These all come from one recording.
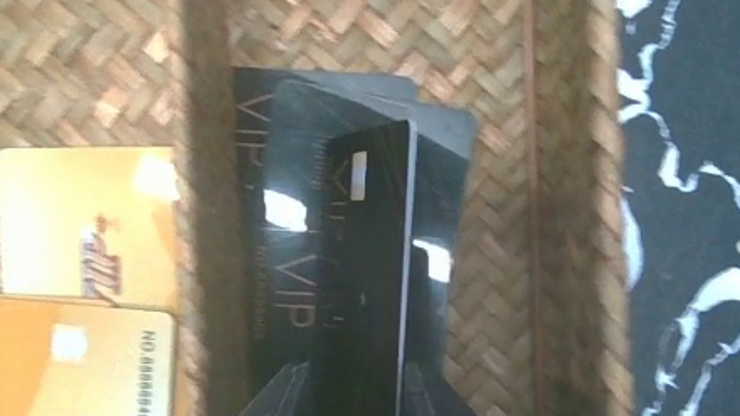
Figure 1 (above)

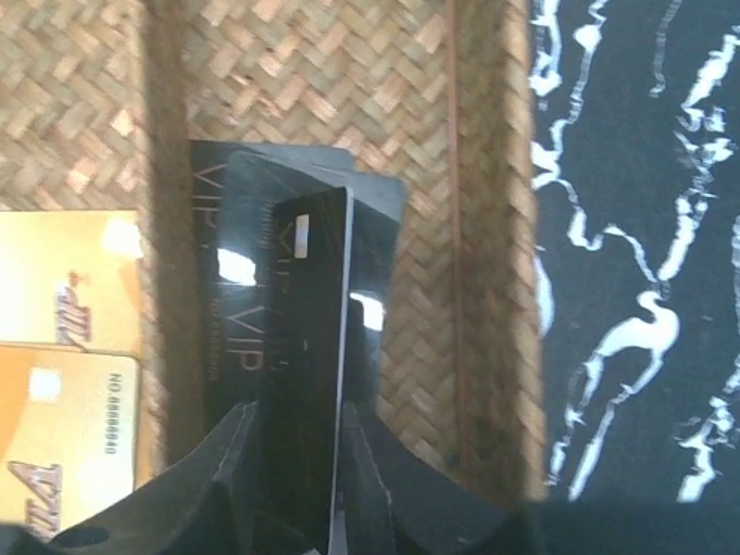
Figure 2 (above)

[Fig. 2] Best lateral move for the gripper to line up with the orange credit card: left.
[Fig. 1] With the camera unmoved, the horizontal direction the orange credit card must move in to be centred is right.
